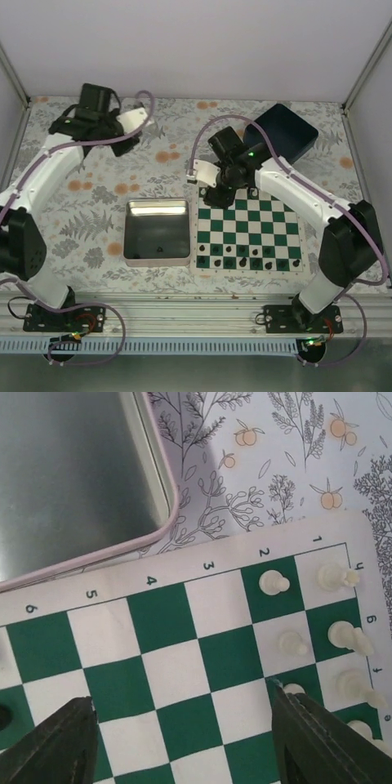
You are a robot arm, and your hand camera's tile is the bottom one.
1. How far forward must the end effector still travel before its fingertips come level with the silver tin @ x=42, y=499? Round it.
The silver tin @ x=42, y=499: 13 centimeters.
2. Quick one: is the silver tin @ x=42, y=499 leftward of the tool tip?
Yes
